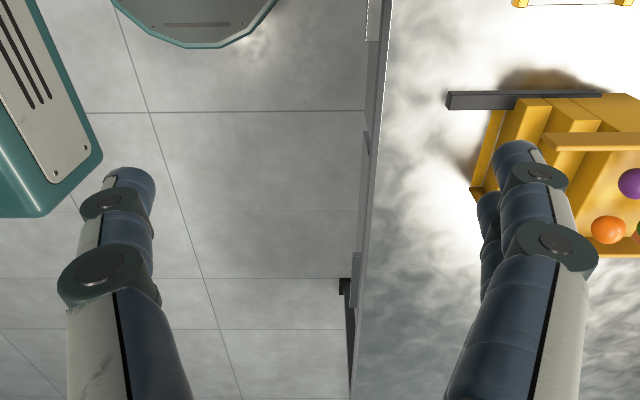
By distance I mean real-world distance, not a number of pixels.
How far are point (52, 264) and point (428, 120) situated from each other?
2244 mm

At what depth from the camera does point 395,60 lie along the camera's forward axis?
40.4 cm

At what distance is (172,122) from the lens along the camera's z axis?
1401 mm

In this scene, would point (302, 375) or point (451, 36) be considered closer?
point (451, 36)

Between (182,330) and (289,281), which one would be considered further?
(182,330)

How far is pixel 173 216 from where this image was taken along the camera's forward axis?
1.699 meters

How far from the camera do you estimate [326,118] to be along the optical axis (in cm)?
138.2

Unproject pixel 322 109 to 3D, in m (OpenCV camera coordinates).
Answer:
(0.010, -0.357, 1.360)

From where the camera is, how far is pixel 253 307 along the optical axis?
2130mm

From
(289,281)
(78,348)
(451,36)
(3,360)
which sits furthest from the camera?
(3,360)

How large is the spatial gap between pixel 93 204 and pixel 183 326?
2462 mm

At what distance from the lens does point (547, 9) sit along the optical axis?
0.371 m

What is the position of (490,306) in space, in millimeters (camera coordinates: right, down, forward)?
(30, 19, 61)

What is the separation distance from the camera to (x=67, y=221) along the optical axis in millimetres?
1727

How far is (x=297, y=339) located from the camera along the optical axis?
2337mm

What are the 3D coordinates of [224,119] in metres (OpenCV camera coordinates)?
(-0.385, -0.325, 1.390)

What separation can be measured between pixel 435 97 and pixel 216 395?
3.145 metres

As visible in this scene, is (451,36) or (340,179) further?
(340,179)

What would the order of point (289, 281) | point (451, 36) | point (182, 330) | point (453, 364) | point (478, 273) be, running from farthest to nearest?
point (182, 330)
point (289, 281)
point (453, 364)
point (478, 273)
point (451, 36)

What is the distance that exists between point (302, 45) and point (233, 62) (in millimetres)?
260

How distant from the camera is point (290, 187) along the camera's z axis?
62.44 inches

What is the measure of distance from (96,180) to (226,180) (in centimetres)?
59.7

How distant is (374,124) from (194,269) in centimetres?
170.1
